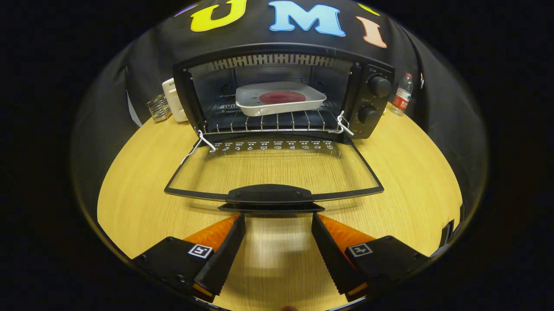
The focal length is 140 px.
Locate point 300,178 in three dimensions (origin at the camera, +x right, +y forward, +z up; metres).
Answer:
(0.029, 0.206, -0.030)

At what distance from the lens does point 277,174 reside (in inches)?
8.35

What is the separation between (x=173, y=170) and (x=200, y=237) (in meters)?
0.201

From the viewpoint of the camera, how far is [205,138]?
22.7cm

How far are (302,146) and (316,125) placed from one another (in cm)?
5.3

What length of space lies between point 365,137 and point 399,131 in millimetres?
203

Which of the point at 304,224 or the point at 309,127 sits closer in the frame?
the point at 304,224

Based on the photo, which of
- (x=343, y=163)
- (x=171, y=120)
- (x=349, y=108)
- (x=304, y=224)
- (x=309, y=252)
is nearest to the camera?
(x=309, y=252)

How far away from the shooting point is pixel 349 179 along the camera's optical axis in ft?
0.666

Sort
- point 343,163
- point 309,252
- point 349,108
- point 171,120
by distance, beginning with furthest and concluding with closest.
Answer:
point 171,120
point 343,163
point 349,108
point 309,252

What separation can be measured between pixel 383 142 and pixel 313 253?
0.979 feet

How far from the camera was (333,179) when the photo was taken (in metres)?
0.204

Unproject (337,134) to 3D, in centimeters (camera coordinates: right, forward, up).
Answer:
(9.6, 22.1, 5.1)

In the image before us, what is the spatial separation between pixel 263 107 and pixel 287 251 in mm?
224

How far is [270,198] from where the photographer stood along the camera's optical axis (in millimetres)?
134

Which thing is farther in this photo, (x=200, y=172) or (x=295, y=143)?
(x=295, y=143)

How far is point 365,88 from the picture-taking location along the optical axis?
0.512 ft

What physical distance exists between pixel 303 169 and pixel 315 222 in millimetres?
106

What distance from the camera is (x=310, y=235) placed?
146 millimetres

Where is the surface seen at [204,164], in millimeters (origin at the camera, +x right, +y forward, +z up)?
(-135, 226, -7)

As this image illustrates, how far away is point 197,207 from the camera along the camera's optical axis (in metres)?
0.169

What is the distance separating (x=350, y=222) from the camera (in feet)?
0.509
